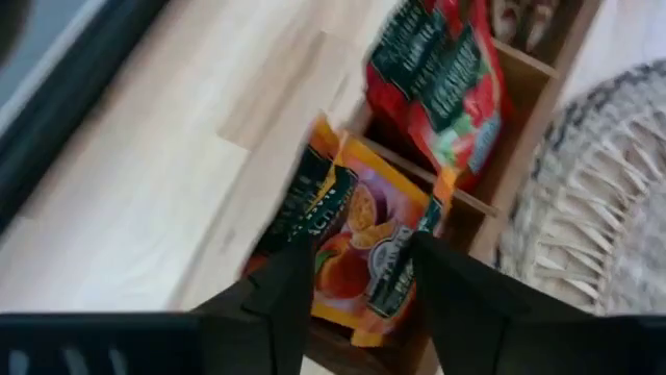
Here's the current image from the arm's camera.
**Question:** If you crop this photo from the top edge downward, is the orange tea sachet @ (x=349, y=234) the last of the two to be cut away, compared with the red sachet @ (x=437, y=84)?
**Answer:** yes

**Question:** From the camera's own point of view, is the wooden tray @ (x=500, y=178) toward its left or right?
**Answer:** right

